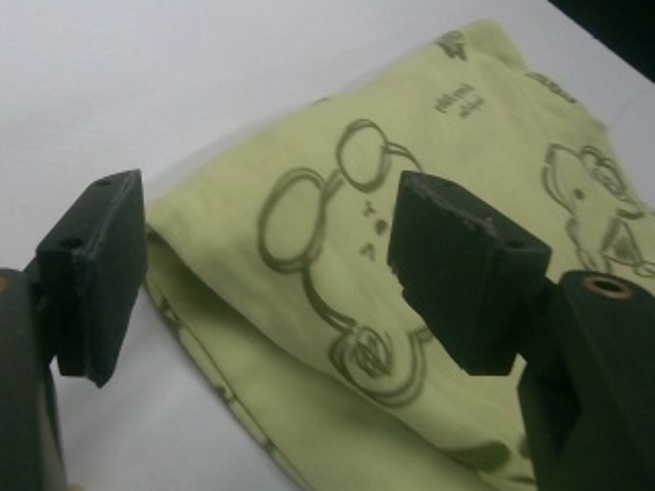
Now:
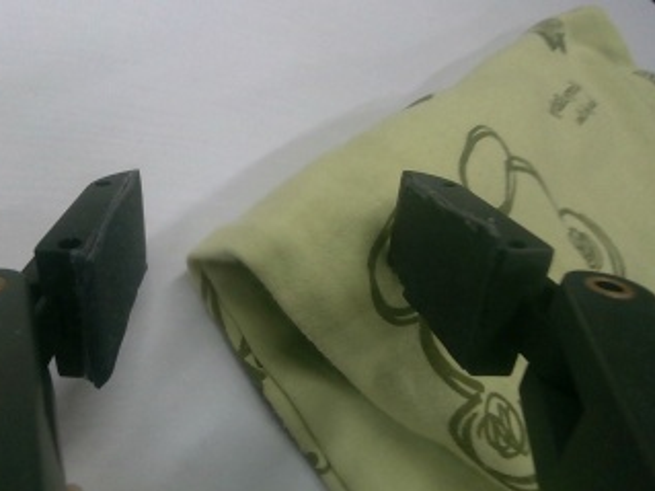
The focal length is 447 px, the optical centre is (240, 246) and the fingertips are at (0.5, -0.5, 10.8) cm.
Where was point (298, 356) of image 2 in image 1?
[208, 307]
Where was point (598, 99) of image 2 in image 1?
[487, 97]
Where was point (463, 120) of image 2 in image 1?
[345, 114]
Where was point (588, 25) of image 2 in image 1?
[485, 36]
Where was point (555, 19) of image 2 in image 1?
[456, 31]
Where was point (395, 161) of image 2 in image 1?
[281, 148]
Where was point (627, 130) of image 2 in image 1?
[508, 121]
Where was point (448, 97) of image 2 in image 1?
[341, 98]
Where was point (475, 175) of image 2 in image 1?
[350, 157]
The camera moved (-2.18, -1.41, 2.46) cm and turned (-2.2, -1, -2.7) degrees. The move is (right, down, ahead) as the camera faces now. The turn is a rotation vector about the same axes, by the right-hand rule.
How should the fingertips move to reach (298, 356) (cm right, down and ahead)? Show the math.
Match in image 1: (208, 307)
Lens distortion: small
Corrected for the turn = (208, 307) rotated by (2.2, 1, 2.7) degrees = (214, 288)
Disparity in x = 214 − 298 = -84 px
Pixels from centre = 214 − 240 = -26 px
Depth = (focal length × move right − pixels from centre × move ahead) / disparity = (447 × (-2.18) − (-26) × 2.46) / (-84) = (-974.46 − (-63.96)) / (-84) = -910.5 / (-84) = 10.8 cm
Right of the camera = (x − centre x) × depth / focal length = (298 − 240) × 10.8 / 447 = 1.4 cm
Down from the camera = (y − centre y) × depth / focal length = (356 − 246) × 10.8 / 447 = 2.7 cm
From the fingertips = (right, down, depth) − fingertips = (1.4, 2.7, 10.8) − (0.5, -0.5, 10.8) = (0.9, 3.2, 0.0) cm
Between the fingers? no
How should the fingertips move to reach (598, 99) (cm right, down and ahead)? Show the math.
Match in image 1: (487, 97)
Lens distortion: small
Corrected for the turn = (487, 97) rotated by (2.2, 1, 2.7) degrees = (508, 88)
Disparity in x = 508 − 598 = -90 px
Pixels from centre = 508 − 240 = 268 px
Depth = (focal length × move right − pixels from centre × move ahead) / disparity = (447 × (-2.18) − 268 × 2.46) / (-90) = (-974.46 − 659.28) / (-90) = -1633.74 / (-90) = 18.2 cm
Right of the camera ≈ 14.8 cm
Down from the camera ≈ -6.0 cm
From the fingertips = (right, down, depth) − fingertips = (14.8, -6.0, 18.2) − (0.5, -0.5, 10.8) = (14.3, -5.5, 7.4) cm
Between the fingers? no
